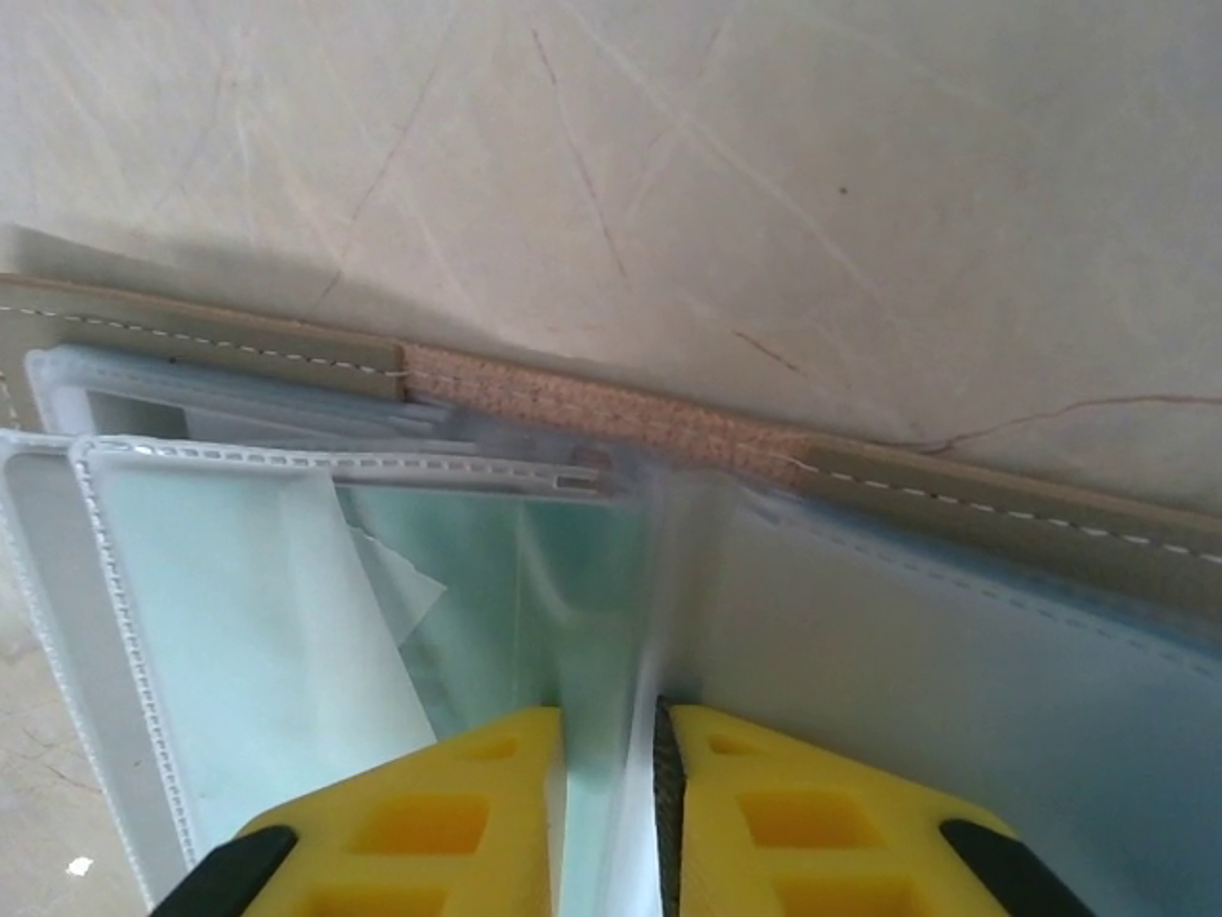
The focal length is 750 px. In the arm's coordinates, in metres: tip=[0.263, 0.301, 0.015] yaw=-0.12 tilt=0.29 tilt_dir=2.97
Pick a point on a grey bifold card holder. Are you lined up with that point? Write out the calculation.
Grey bifold card holder: at (291, 583)
Spot straight below the gripper: (614, 744)
Offset right in the image: about -0.031 m
Offset up in the image: about 0.026 m
Image right, in the arm's axes = (cos(yaw), sin(yaw)) = (cos(-0.12), sin(-0.12)) = (0.993, -0.120)
Image up, in the arm's axes = (-sin(yaw), cos(yaw)) = (0.120, 0.993)
Move = offset right * image right + offset up * image up = -0.031 * (0.993, -0.120) + 0.026 * (0.120, 0.993) = (-0.028, 0.030) m
New position = tip + move = (0.263, 0.301) + (-0.028, 0.030) = (0.235, 0.331) m
Distance to move = sqrt((-0.028)^2 + 0.030^2) = 0.041 m
Lined up (within 0.02 m)? 0.041 >= 0.02, so no
